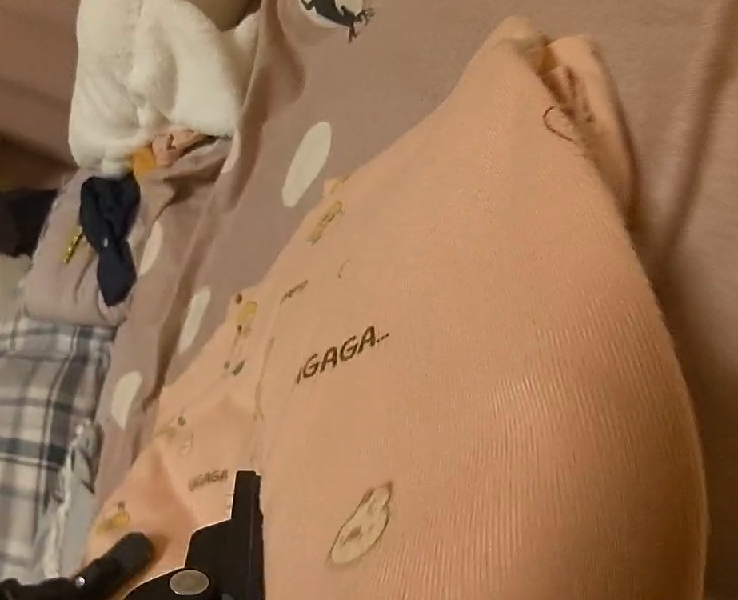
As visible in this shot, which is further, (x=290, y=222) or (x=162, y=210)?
(x=162, y=210)

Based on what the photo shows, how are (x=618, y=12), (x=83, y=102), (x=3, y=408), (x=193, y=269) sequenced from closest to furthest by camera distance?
(x=618, y=12)
(x=193, y=269)
(x=83, y=102)
(x=3, y=408)

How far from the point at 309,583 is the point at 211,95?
446 millimetres

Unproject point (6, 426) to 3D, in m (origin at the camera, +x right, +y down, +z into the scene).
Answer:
(-0.601, 0.201, 0.642)

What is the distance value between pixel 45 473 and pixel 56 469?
2.0cm

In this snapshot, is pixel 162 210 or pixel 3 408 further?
pixel 3 408

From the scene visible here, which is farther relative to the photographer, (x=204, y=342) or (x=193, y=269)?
(x=193, y=269)

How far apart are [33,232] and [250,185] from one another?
1.02m

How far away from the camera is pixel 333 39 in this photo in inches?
15.09

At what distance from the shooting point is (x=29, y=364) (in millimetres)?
739

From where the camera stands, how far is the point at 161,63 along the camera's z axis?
41.7 cm

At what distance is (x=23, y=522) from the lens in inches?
22.15

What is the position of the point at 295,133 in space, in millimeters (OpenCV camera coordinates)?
(-54, -135, 379)

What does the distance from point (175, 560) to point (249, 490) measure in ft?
0.37

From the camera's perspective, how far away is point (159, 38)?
40.2cm

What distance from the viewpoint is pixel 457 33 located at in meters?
0.23

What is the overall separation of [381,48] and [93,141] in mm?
472

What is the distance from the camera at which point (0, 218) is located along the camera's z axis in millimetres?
1115

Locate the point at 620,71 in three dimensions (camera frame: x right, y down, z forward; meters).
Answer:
(0.082, -0.073, 0.130)

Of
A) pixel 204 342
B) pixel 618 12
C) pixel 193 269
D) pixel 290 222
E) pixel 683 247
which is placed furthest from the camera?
pixel 193 269

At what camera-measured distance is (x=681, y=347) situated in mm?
92

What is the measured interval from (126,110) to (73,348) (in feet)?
1.68

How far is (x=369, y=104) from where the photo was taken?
0.936ft
